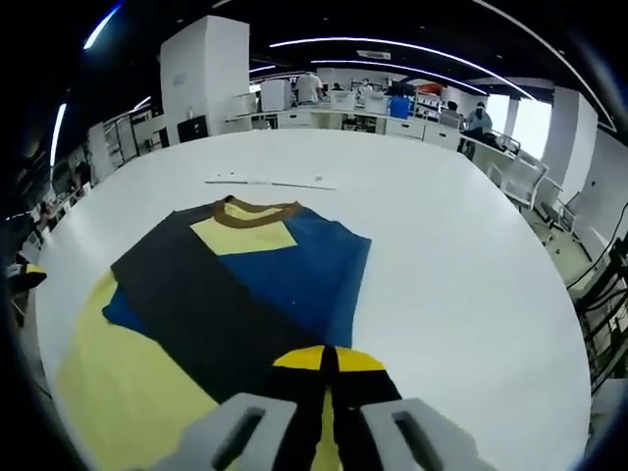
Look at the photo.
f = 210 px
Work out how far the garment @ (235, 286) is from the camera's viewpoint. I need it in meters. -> 0.180 m.
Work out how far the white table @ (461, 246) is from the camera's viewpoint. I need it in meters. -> 0.233 m.
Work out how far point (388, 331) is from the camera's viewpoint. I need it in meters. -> 0.154 m.
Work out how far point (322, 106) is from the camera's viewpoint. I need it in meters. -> 2.072 m.
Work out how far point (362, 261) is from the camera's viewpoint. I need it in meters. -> 0.204 m.
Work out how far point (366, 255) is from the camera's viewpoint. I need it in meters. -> 0.212 m.
